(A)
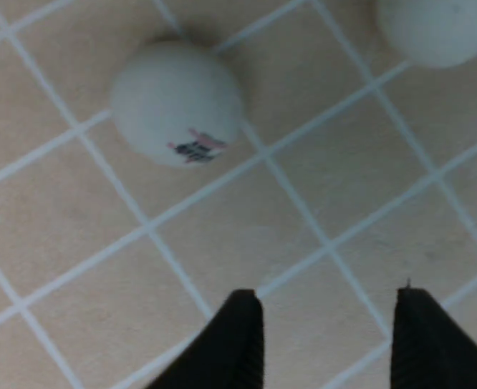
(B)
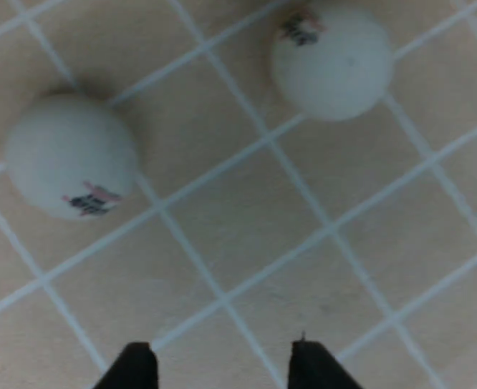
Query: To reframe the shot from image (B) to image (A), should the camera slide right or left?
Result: Left
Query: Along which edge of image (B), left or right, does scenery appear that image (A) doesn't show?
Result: Right
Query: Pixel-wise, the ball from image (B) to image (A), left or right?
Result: Right
